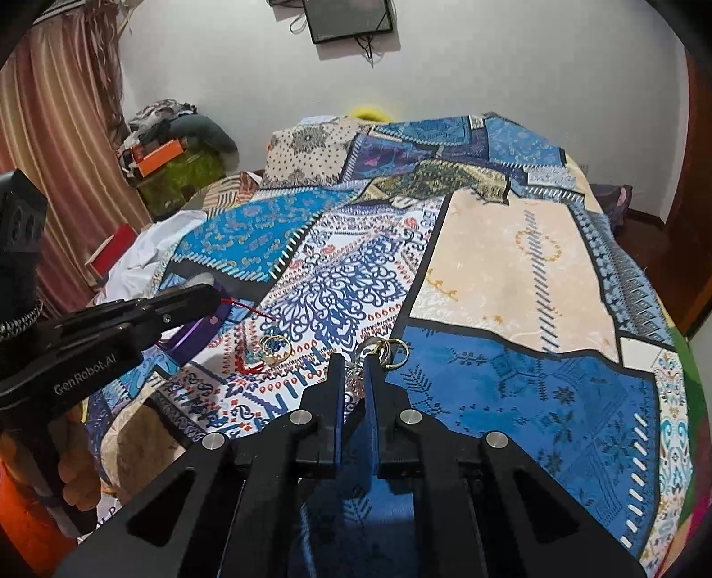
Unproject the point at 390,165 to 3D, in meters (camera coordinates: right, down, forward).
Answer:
(0.082, -0.288, 0.605)

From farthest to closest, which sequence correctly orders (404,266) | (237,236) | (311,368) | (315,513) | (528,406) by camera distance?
1. (237,236)
2. (404,266)
3. (311,368)
4. (528,406)
5. (315,513)

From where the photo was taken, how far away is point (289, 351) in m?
0.176

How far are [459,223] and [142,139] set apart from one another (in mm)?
1782

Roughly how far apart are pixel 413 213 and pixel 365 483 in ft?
0.757

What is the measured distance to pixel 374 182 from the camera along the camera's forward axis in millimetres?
458

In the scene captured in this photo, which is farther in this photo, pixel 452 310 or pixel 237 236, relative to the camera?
pixel 237 236

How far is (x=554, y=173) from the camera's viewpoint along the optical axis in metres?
0.441

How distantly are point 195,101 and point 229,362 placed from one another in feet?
6.347

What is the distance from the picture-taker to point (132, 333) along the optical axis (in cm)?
8.5

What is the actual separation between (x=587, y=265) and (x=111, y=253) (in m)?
1.442

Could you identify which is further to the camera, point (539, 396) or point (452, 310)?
point (452, 310)

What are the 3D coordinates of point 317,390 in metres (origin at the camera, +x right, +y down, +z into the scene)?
(-0.014, 0.037, 0.096)

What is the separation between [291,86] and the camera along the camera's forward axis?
3.897 ft

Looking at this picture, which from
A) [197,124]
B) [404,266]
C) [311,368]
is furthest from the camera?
[197,124]

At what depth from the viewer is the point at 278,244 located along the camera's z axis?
13.07 inches

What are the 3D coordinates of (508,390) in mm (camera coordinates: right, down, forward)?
(79, 52, 122)

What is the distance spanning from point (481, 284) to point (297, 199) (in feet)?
1.147

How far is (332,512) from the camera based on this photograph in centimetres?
8.1

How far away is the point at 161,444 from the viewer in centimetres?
12.3

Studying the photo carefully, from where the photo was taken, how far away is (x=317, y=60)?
1.059 meters

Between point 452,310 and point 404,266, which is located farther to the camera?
point 404,266

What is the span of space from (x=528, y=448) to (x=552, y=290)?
0.147 meters
